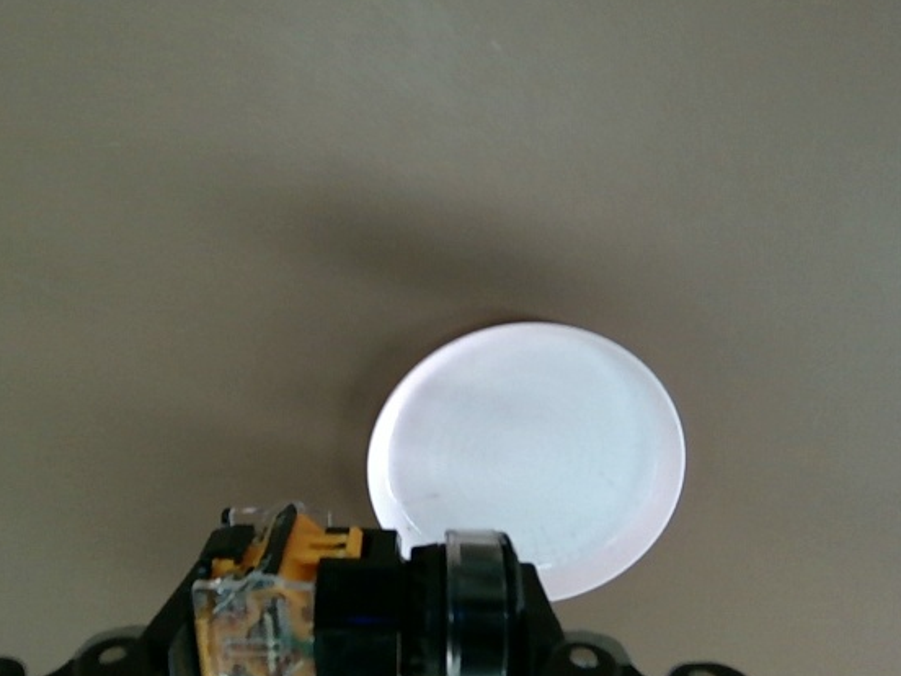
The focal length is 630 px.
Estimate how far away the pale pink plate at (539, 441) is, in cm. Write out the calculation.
Real size ≈ 18.1 cm
Edges: (391, 396), (674, 505)
Size in the image = sqrt((674 - 391)^2 + (505 - 396)^2) = 303 px
Distance from the camera = focal length * real size / size in the image = 630 * 18.1 / 303 = 37.6 cm
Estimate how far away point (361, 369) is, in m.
0.372
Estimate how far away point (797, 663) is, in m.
0.431
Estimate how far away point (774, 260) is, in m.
0.344
